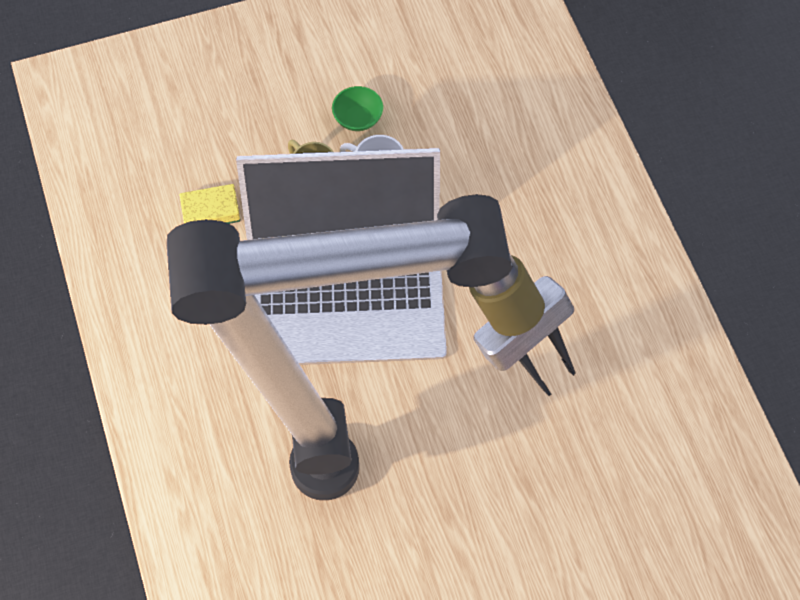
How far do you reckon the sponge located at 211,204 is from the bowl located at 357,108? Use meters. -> roughly 0.30 m
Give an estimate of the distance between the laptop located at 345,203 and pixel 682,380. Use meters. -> roughly 0.58 m
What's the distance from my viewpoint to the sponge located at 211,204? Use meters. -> roughly 2.17 m
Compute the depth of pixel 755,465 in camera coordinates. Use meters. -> roughly 2.00 m
